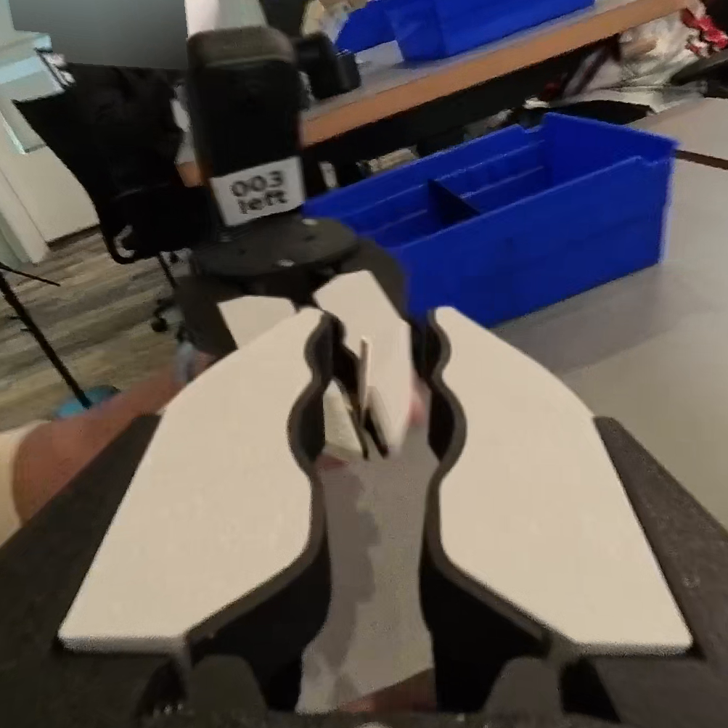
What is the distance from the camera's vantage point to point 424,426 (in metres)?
0.412

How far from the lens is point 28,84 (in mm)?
4482

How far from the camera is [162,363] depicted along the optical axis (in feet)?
7.960

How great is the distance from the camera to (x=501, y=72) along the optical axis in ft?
2.605

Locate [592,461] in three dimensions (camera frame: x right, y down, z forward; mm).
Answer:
(34, 14, 85)

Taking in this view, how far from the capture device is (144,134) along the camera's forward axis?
2131 mm

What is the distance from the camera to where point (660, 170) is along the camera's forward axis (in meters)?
0.440

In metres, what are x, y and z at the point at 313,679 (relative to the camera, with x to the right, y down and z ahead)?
(-0.023, 0.149, 0.280)

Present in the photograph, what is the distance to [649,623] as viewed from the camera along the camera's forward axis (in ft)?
0.209

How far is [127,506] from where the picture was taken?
0.257 ft

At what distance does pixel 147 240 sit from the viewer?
2.267m

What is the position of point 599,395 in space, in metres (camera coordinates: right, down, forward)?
(0.156, 0.020, 0.382)
